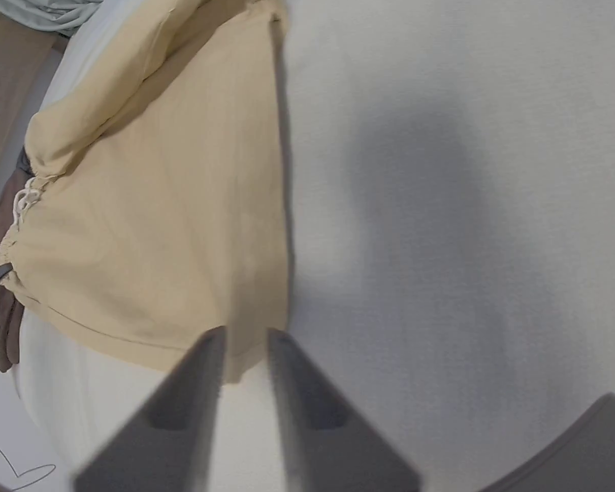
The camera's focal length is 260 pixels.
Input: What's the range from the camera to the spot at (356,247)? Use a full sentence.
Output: From where the picture was taken, the spot at (356,247) is about 0.100 metres away.
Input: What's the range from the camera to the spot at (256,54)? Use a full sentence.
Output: From where the picture was taken, the spot at (256,54) is about 0.111 metres away.
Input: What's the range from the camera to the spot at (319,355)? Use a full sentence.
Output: From where the picture was taken, the spot at (319,355) is about 0.101 metres away.
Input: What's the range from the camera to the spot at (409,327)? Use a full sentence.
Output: From where the picture was taken, the spot at (409,327) is about 0.090 metres away.
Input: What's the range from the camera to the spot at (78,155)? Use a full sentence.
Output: From where the picture was taken, the spot at (78,155) is about 0.203 metres away.
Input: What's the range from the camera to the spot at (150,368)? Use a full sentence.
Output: From where the picture was taken, the spot at (150,368) is about 0.132 metres away.
